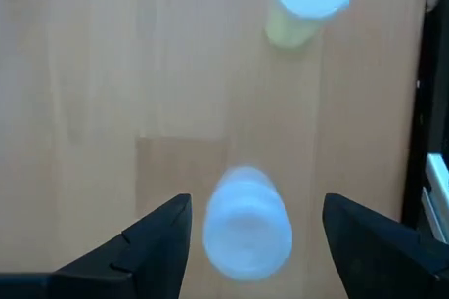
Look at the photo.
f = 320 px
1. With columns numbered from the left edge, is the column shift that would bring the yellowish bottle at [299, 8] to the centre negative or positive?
negative
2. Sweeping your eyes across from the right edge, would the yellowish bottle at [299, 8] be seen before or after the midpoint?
before
